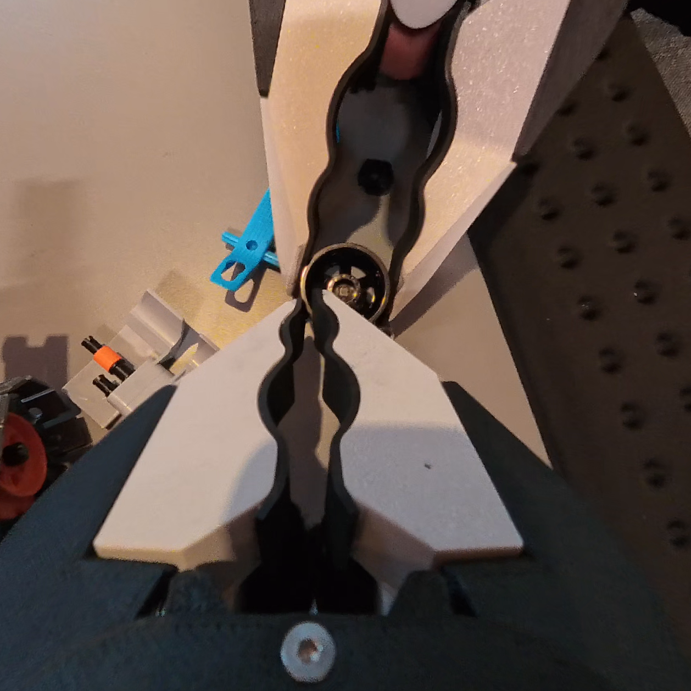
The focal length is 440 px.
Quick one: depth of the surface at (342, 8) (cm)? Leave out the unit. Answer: 11.5
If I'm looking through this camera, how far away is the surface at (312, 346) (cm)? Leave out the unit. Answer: 18.3
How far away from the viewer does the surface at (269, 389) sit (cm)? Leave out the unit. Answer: 9.5
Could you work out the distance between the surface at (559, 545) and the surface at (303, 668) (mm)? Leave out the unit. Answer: 40
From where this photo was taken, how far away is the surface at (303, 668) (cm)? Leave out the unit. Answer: 5.2
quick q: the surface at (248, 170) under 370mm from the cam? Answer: yes
